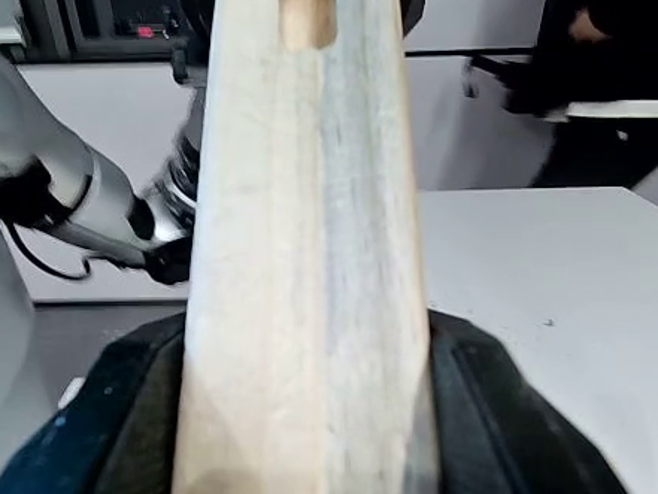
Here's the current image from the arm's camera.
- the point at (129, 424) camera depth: 5.8 centimeters
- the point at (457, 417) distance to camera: 6.4 centimeters
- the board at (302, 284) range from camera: 7.7 centimeters
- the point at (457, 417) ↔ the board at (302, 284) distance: 3.2 centimeters
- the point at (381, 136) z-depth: 9.2 centimeters
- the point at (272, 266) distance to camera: 7.9 centimeters
